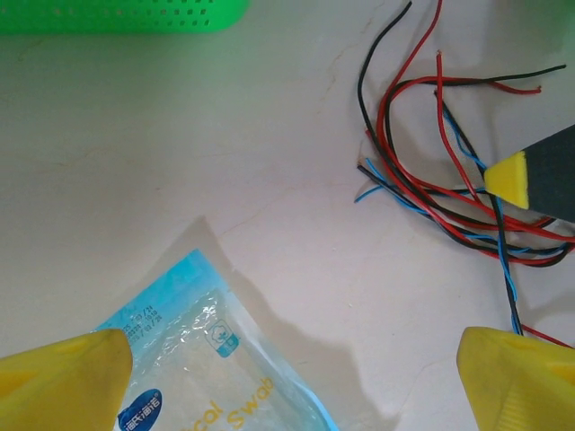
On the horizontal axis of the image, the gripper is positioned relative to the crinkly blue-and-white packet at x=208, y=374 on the right.
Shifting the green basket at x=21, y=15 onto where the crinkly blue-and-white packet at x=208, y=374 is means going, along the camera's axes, 4 inches to the right, 7 inches down and 0 inches forward.
